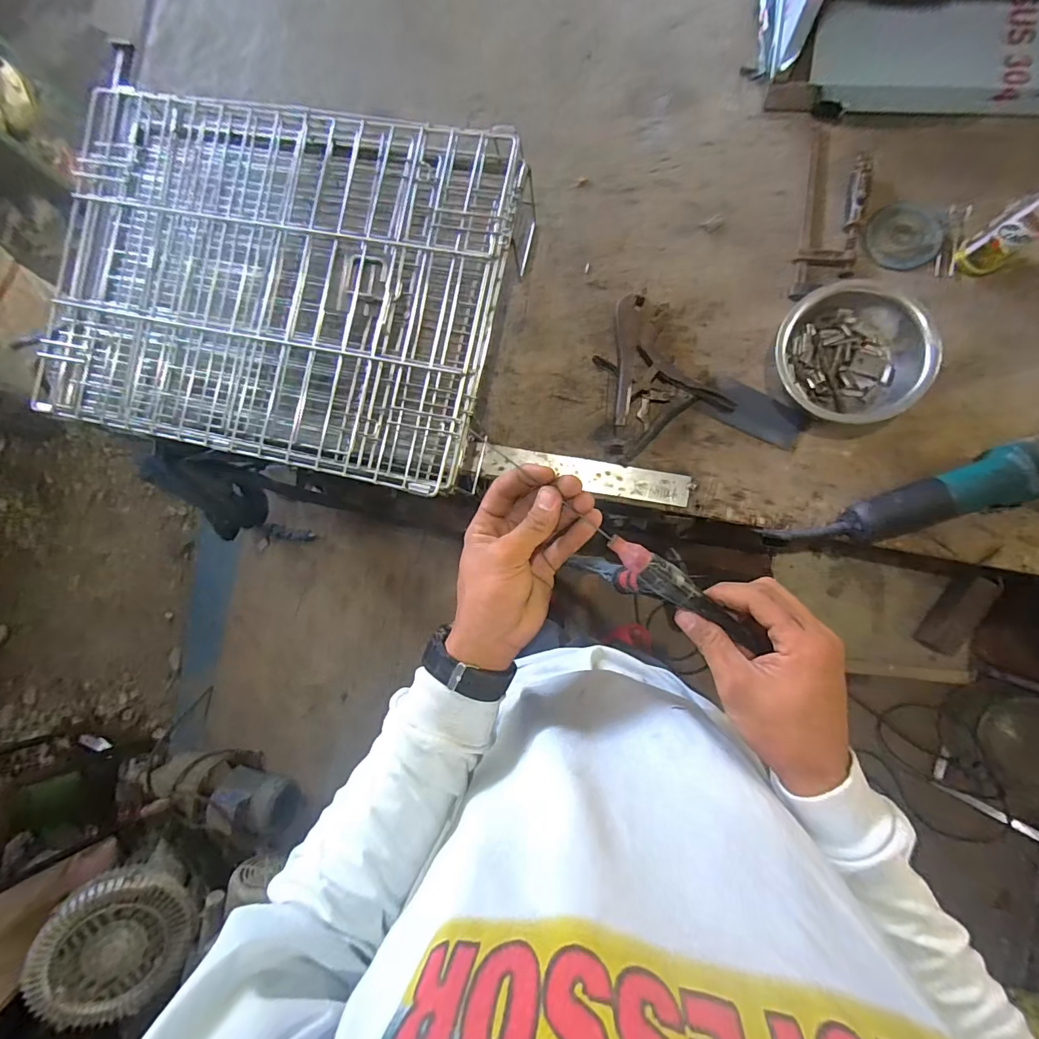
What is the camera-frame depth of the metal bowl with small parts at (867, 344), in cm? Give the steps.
Opposite edges: (771, 353), (943, 352)
Physical size across the view: about 22.9 cm
Size in pixels = sqrt((943 - 771)^2 + (353 - 352)^2) = 172 px
Focal length: about 450 px
Depth = focal length * physical size / size in pixels = 450 * 22.9 / 172 = 59.9 cm
